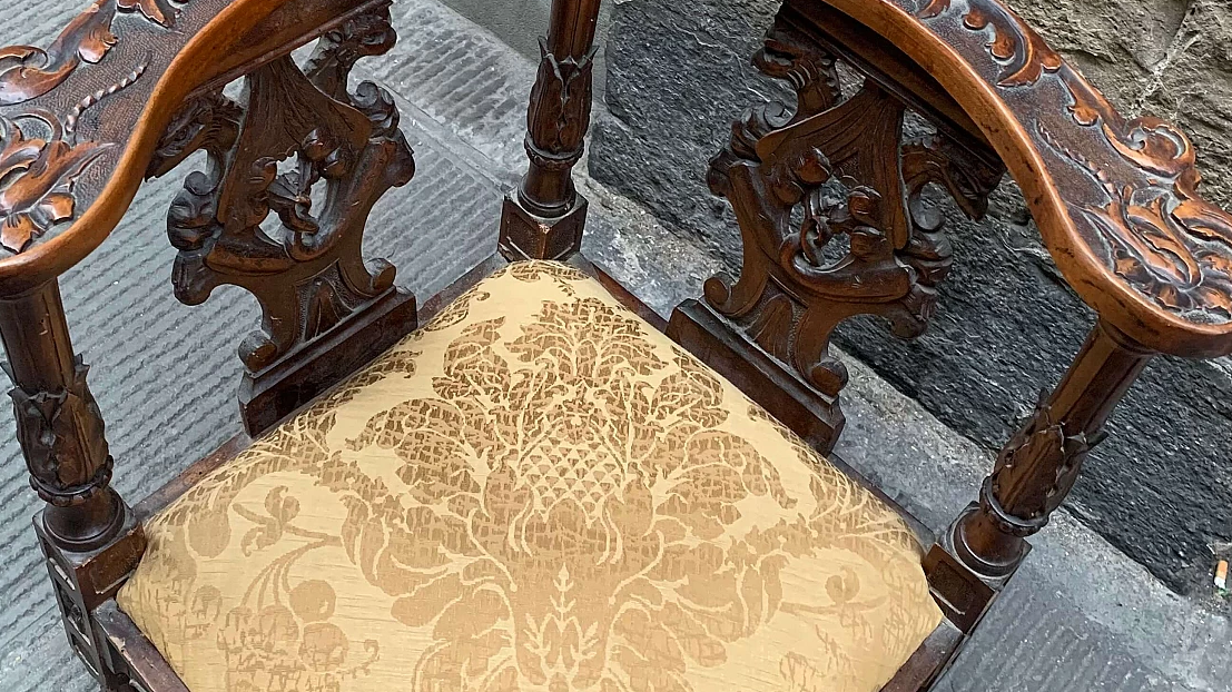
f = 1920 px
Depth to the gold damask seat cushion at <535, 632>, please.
It's 4.2 feet away.
